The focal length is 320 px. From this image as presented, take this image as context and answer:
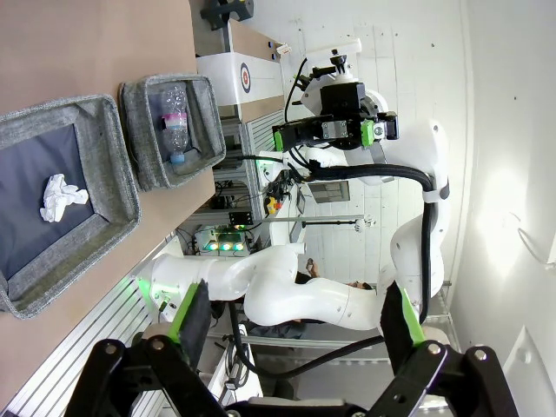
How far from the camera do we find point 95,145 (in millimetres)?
445

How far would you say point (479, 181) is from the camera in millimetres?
2676

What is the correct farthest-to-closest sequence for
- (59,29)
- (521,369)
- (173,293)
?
(521,369), (173,293), (59,29)

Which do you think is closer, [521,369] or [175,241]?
[175,241]

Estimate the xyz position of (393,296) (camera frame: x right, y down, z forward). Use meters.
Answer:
(0.047, 0.035, 0.126)

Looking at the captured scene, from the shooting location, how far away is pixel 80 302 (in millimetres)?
425

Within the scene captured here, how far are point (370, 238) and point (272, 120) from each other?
1845mm

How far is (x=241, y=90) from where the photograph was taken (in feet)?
5.433

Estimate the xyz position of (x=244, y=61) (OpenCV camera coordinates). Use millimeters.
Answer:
(-219, -886, 1685)

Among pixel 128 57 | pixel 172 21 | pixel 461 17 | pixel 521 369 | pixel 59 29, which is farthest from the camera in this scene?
pixel 461 17

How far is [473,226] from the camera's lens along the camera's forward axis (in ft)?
9.488

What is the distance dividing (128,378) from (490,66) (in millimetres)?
2977

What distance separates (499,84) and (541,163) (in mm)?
841

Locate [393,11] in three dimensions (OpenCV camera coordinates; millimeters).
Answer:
(1098, -1996, 2541)

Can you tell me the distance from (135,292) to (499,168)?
2.706 metres

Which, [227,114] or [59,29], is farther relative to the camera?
[227,114]

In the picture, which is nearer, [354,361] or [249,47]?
[249,47]

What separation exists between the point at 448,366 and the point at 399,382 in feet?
0.078

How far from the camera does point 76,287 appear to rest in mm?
422

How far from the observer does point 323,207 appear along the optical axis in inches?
135.03

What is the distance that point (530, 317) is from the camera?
5.533 feet

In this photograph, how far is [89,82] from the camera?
437mm

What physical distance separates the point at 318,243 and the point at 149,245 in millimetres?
3086
